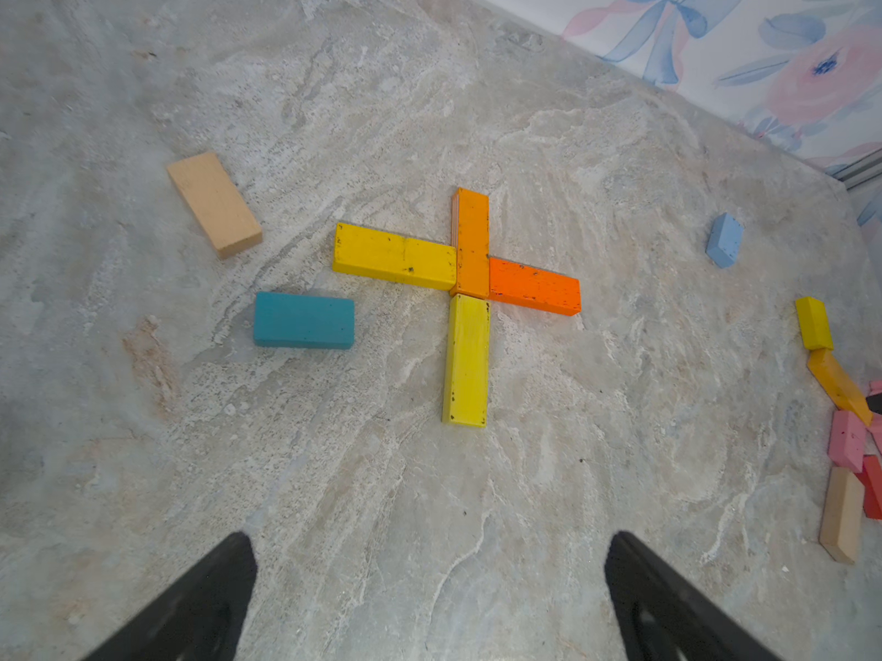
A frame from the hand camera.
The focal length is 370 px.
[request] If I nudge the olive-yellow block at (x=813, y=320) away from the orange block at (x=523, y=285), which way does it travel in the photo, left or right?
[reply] right
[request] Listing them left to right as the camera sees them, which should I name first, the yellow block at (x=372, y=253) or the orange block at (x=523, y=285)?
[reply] the yellow block
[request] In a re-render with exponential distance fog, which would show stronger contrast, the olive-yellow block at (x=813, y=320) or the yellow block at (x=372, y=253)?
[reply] the yellow block
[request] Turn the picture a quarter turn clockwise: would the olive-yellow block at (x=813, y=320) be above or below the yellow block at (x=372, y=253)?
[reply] below
